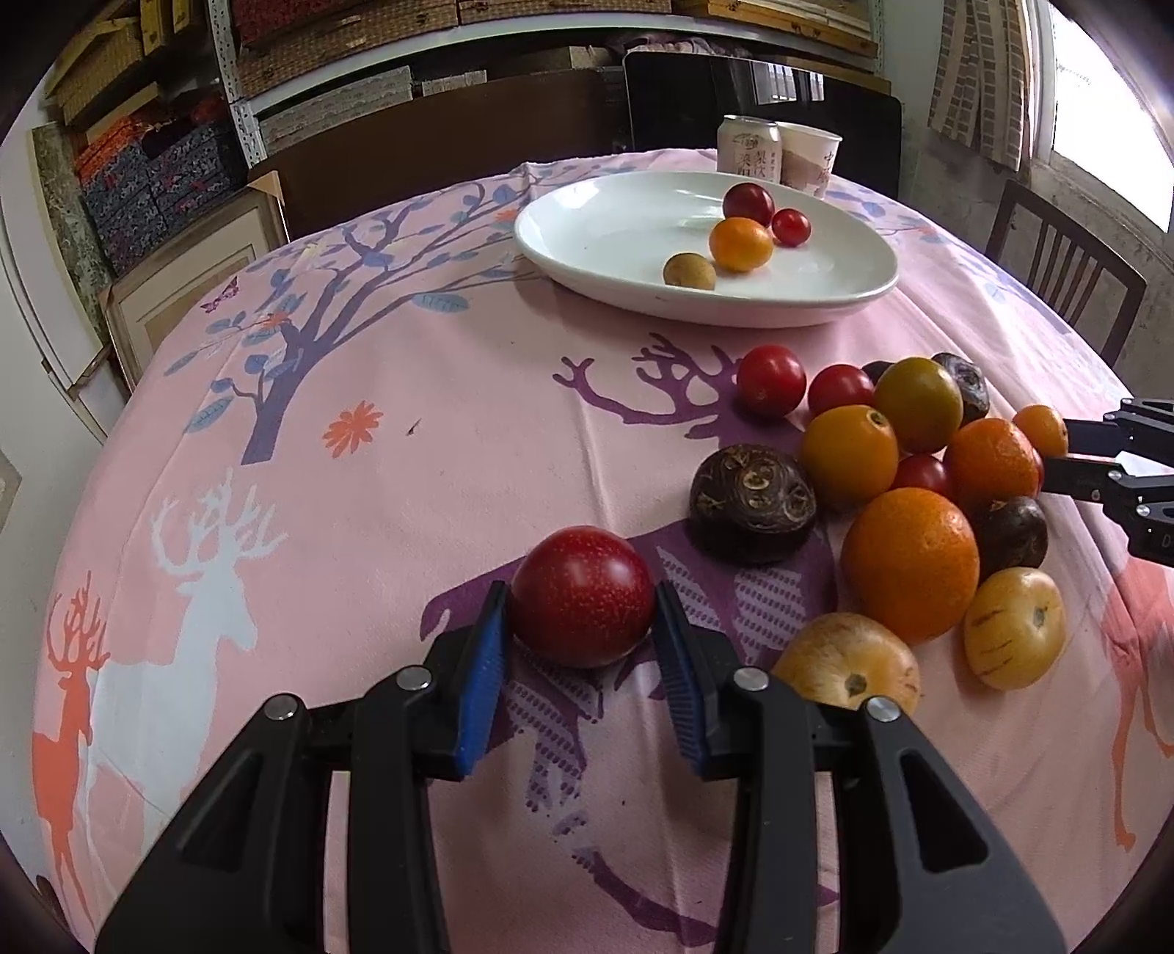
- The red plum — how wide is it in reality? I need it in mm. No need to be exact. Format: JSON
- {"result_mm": 36}
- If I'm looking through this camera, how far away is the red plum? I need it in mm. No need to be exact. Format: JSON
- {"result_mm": 103}
